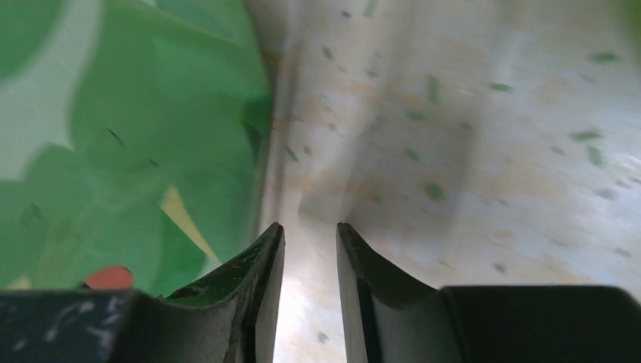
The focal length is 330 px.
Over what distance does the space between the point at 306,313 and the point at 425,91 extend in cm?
13.2

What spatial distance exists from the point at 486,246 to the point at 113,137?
0.14 meters

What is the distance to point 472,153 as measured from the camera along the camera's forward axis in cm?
11.5

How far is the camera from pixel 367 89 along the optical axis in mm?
126

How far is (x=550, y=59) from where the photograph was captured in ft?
0.32

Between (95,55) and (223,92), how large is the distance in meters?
0.04

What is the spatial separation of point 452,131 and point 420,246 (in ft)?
0.16

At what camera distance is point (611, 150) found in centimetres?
9.6

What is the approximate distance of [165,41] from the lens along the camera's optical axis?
10.4 cm

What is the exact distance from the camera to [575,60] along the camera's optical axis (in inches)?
3.69

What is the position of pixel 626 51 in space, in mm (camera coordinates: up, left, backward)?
(36, -83, -88)

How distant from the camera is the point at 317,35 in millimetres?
129

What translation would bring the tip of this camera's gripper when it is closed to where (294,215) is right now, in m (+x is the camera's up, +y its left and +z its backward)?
(0.005, 0.009, -0.015)

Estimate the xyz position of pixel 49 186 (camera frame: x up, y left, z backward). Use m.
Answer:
(-0.001, 0.078, -0.093)

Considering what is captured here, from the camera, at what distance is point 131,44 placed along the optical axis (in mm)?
98

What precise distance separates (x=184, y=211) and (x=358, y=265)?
72 mm

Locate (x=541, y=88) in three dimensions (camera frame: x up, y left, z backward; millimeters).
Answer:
(29, -68, -100)

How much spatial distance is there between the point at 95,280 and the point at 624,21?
174 millimetres

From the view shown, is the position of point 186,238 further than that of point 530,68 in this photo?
Yes

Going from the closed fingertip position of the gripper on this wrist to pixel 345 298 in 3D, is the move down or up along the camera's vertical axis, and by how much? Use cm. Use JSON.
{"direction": "down", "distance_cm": 2.5}

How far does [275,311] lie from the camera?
5.13 inches

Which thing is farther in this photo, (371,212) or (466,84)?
(371,212)

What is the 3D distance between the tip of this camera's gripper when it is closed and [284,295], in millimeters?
60

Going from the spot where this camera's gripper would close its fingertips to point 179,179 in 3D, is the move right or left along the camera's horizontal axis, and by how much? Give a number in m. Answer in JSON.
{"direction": "left", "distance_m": 0.048}

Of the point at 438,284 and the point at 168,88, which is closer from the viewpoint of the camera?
the point at 168,88
